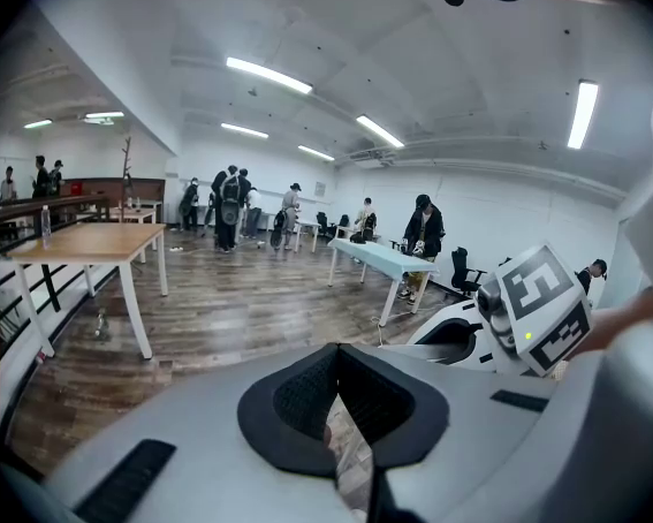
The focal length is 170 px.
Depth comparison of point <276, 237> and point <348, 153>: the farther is point <348, 153>.
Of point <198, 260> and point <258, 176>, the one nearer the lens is point <198, 260>.
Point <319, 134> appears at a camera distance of 14.0 feet.
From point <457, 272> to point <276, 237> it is 12.5 feet.
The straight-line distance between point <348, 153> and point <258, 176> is 9.3 feet.
